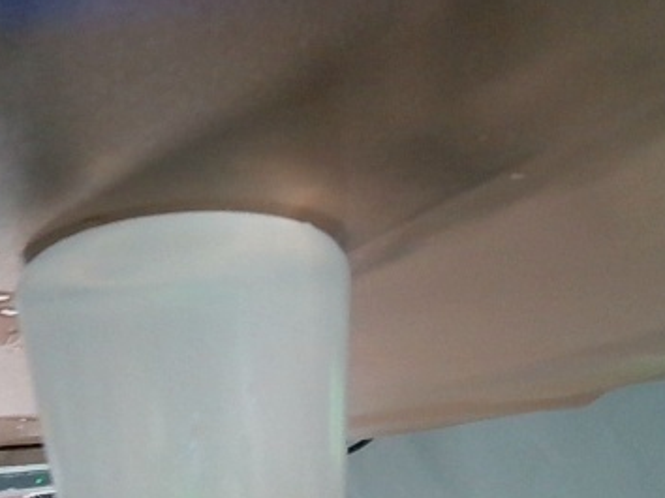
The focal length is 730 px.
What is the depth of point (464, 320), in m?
0.264
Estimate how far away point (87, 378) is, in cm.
13.3
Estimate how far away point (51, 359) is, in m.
0.138
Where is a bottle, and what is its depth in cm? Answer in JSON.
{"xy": [190, 374], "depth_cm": 12.8}
